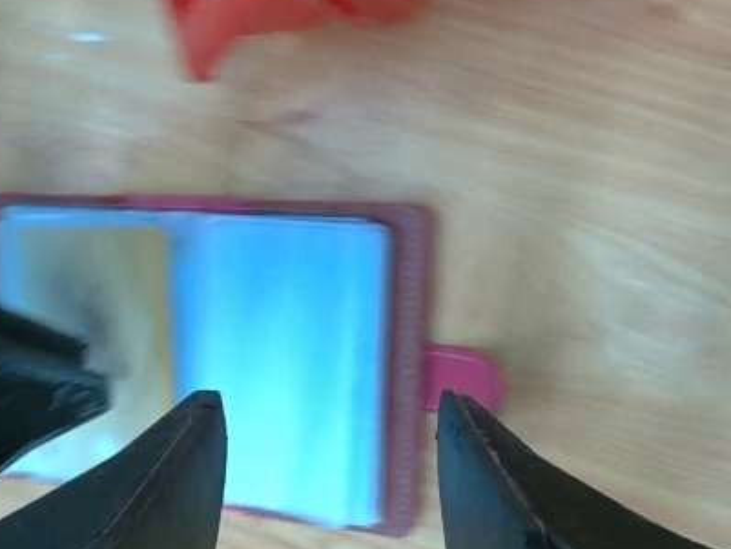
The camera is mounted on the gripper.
(1) What is the distance between the camera and the point at column 624, row 258?
Solution: 22.6 cm
(2) What is the distance between the camera and the point at column 469, row 473?
Solution: 10.9 cm
(3) What is the distance between the camera and the point at column 593, row 283?
Solution: 22.9 cm
(4) What is the distance between the camera and the point at column 711, row 24?
Solution: 21.5 cm
(5) What is the distance between the camera and the point at column 369, row 529?
Solution: 24.8 cm
